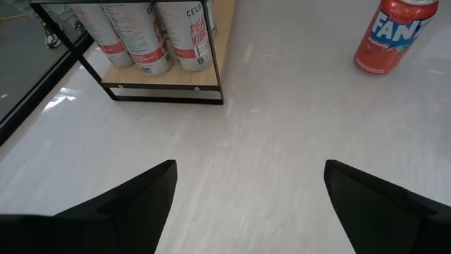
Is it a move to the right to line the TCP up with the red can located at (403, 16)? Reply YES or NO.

YES

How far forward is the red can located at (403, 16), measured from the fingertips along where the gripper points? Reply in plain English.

Looking down the gripper's axis, the fingertips are behind the red can located at (403, 16) by 22.1 centimeters.

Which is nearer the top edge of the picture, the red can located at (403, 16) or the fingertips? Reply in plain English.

The red can located at (403, 16) is nearer the top of the picture than the fingertips.

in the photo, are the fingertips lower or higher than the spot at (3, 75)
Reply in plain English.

In the photo, the fingertips appear lower than the spot at (3, 75).

